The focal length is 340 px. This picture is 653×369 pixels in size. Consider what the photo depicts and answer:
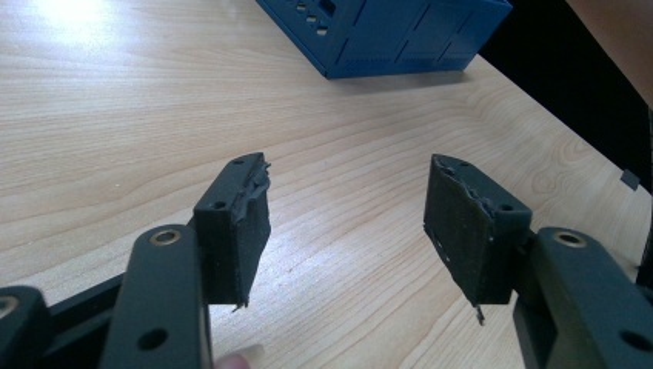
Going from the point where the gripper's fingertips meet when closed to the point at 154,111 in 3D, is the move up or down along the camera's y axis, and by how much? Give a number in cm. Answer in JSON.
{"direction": "up", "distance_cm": 3.9}

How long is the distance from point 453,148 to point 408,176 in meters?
0.080

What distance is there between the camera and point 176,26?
26.0 centimetres

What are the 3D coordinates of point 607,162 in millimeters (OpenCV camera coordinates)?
(368, -30, 434)

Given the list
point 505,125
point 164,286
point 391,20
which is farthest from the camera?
point 505,125

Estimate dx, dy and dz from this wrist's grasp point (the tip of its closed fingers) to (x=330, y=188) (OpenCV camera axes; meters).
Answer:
(-0.002, 0.007, 0.104)

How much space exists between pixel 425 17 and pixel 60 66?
0.937 ft

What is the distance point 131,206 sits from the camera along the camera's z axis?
15.5 centimetres

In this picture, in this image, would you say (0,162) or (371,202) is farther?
(371,202)

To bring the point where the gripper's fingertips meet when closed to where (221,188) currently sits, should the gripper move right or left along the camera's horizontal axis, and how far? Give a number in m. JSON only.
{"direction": "left", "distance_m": 0.031}

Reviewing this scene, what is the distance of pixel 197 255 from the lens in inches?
2.72

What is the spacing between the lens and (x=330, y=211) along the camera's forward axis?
200 millimetres

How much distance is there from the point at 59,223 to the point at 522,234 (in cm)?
16.9

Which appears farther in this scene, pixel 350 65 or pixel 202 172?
pixel 350 65

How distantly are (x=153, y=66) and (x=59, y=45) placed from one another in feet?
0.169

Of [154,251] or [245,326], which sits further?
[245,326]

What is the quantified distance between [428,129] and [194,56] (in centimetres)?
20.6

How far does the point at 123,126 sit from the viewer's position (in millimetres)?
182

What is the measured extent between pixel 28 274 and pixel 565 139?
53.2 cm

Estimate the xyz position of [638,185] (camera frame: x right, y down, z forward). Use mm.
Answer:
(396, 1, 422)

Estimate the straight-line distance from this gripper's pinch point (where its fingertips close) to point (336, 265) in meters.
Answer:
0.085

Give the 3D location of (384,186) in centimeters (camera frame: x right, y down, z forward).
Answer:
(4.0, 0.1, 23.3)

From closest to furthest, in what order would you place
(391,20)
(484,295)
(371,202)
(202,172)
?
(484,295) < (202,172) < (371,202) < (391,20)

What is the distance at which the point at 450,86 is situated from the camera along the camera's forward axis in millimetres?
394

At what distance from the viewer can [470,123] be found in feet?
1.154

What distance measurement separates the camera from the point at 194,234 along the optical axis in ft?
0.246

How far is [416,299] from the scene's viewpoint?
183mm
